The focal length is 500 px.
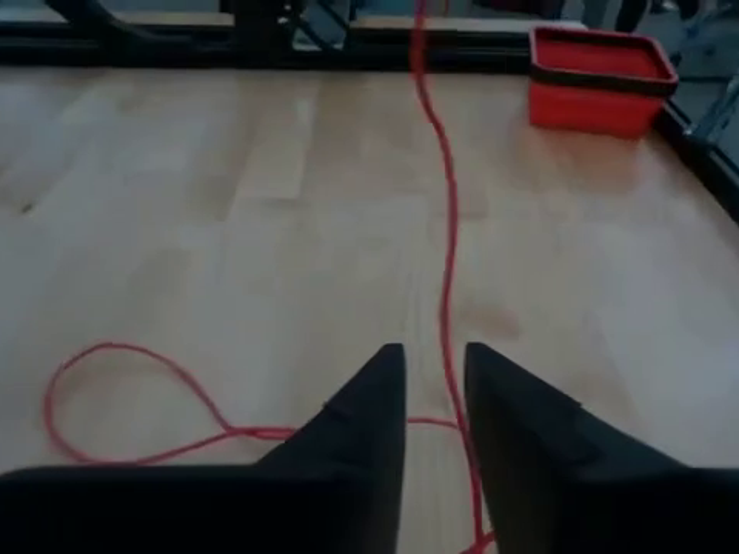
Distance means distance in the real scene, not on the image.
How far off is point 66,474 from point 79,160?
40.4 cm

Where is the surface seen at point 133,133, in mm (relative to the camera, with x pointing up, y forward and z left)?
(115, 404, 189)

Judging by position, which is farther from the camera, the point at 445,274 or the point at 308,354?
the point at 445,274

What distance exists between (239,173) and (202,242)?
0.256 feet

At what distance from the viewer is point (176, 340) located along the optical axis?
25.2cm

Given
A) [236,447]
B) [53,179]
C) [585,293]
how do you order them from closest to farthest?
1. [236,447]
2. [585,293]
3. [53,179]

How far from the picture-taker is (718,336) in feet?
0.838

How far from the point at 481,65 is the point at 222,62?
0.257 m

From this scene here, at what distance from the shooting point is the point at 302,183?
1.163ft

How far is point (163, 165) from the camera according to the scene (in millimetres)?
371

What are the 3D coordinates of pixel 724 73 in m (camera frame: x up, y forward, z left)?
(1.030, 2.428, -1.791)

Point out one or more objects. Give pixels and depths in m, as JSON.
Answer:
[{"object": "red tray", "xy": [602, 77], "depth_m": 0.376}]

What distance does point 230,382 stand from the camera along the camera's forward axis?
235 mm

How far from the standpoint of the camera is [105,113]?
1.410 feet

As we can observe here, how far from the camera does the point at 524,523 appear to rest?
0.066 m

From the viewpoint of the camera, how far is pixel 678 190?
354 millimetres

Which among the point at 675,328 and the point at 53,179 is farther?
the point at 53,179
